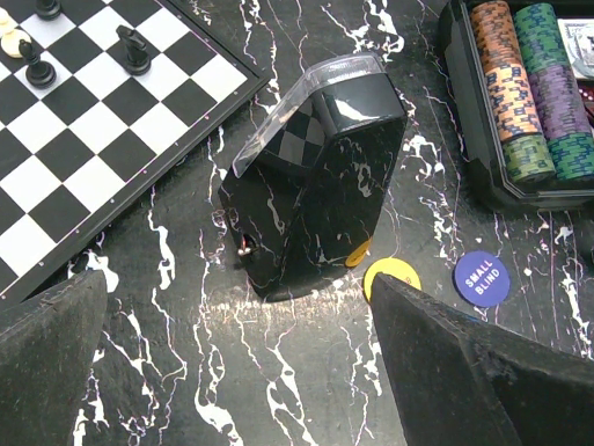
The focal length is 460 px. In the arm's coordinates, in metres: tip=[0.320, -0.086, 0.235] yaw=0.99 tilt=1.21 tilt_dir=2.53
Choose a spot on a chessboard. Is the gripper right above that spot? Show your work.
Chessboard: pixel (6, 173)
Spot straight below the gripper: (216, 342)
Error right in the picture ≈ -0.172 m
Error up in the picture ≈ 0.126 m
Picture right, in the arm's axes = (cos(yaw), sin(yaw)) = (cos(0.99), sin(0.99)) = (0.549, 0.836)
Picture up, in the arm's axes = (-sin(yaw), cos(yaw)) = (-0.836, 0.549)
Move = error right × picture right + error up × picture up = -0.172 × (0.549, 0.836) + 0.126 × (-0.836, 0.549) = (-0.200, -0.075) m
New position = tip + move = (0.320, -0.086) + (-0.200, -0.075) = (0.120, -0.161) m
Length of the move = √((-0.200)² + (-0.075)²) = 0.214 m
Lined up (within 0.02 m)? 0.214 ≥ 0.02, so no
